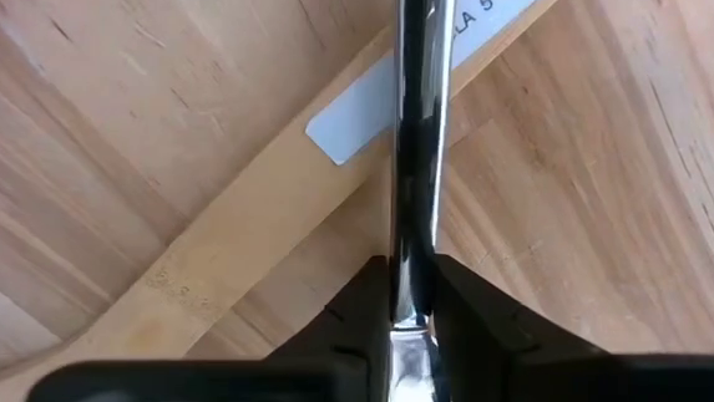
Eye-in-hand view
Question: How much distance separates the camera from the spot at pixel (185, 52)?
1. 5.7 cm
2. 15.2 cm
3. 24.9 cm
4. 9.3 cm
Answer: 4

Question: If I'm looking through this camera, how far away is the slim silvery metal utensil at (415, 101)?
1. 8.3 cm
2. 12.7 cm
Answer: 1

Question: Between the spot at pixel (4, 308) and the white label at (358, 113), which is nearer the lens?
1. the spot at pixel (4, 308)
2. the white label at (358, 113)
Answer: 2

